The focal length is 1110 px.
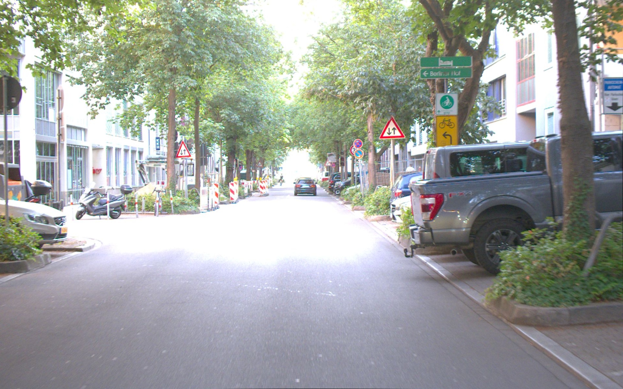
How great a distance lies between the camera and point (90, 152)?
5859 centimetres

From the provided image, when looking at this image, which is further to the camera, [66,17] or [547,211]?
[66,17]

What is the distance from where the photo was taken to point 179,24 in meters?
41.8

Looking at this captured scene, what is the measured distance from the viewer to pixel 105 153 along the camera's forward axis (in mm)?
64090

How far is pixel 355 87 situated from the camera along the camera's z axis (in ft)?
117

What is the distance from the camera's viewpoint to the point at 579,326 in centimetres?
1069

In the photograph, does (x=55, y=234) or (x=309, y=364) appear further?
(x=55, y=234)

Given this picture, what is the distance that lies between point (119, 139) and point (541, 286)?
183ft

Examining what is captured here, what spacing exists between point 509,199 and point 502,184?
26cm

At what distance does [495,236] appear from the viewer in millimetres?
15986

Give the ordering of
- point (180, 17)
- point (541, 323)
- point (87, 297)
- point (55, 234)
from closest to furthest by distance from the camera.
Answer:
point (541, 323) → point (87, 297) → point (55, 234) → point (180, 17)

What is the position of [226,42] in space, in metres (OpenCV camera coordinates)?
(-3.20, -5.72, 43.15)

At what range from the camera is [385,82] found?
33.9 metres

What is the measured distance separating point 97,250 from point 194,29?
22.0 meters

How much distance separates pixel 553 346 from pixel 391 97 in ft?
91.3

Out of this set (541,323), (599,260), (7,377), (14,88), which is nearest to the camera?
(7,377)

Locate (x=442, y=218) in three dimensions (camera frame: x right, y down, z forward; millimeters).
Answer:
(1912, 395, 15999)

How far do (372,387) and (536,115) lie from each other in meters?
38.8

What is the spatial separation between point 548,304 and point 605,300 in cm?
59

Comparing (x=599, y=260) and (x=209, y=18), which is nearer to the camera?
(x=599, y=260)

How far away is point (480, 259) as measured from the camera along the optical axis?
1769 centimetres

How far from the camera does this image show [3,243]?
18.3 metres

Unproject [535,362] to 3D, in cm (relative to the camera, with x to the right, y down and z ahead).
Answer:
(189, 143, 930)
